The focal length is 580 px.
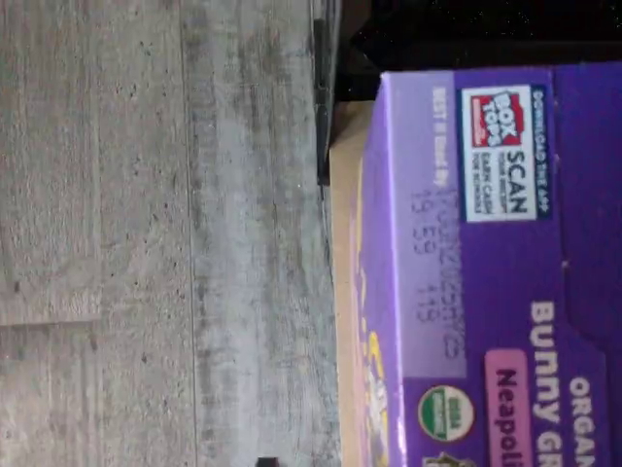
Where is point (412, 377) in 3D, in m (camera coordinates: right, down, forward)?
(0.017, 0.024, 0.107)

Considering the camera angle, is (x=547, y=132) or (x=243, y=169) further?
(x=243, y=169)

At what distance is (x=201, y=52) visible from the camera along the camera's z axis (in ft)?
1.279

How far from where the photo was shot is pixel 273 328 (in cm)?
37.7

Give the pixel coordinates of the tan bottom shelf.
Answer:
(343, 243)

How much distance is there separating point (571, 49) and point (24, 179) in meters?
0.327

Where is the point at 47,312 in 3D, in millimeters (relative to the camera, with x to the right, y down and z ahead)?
(-172, 43, 373)

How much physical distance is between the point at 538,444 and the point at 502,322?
0.022 metres

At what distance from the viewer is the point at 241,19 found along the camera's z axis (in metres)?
0.393

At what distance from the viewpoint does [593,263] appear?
10.6 cm

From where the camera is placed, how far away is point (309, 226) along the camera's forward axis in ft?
1.258

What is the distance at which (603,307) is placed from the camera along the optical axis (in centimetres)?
10.6

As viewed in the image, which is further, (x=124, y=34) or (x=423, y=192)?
(x=124, y=34)

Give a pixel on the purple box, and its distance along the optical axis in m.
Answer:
(485, 293), 0.106 m

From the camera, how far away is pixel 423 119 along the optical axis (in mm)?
109

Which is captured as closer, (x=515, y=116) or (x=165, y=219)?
(x=515, y=116)

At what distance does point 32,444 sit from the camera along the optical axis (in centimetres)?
36.6

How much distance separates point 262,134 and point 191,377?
0.163 m

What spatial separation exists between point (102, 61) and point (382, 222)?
0.329 metres
